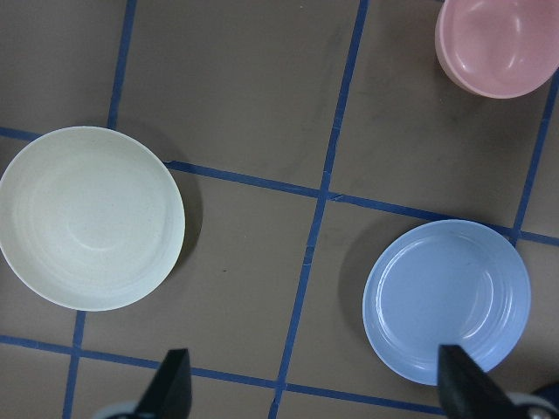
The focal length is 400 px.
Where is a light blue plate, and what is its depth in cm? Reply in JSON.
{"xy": [445, 300], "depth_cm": 49.1}
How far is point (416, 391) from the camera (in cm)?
50.8
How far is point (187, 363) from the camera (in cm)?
14.3
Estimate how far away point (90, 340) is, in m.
0.478
